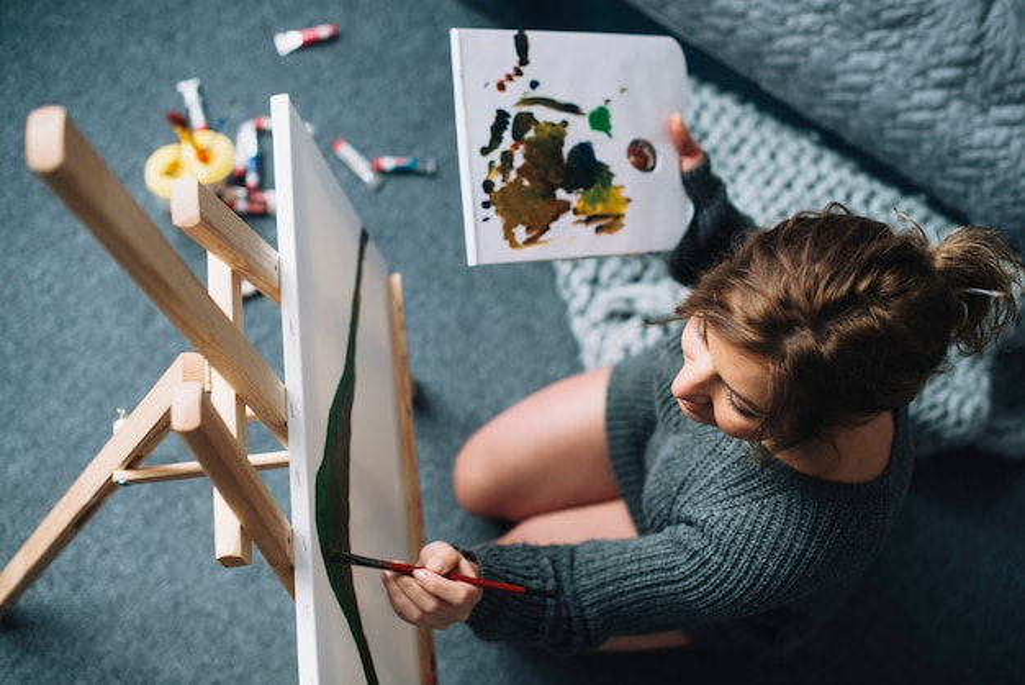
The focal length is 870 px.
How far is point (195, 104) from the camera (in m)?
1.444
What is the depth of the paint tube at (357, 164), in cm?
144.4
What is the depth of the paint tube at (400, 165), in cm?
144.9
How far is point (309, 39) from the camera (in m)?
1.493
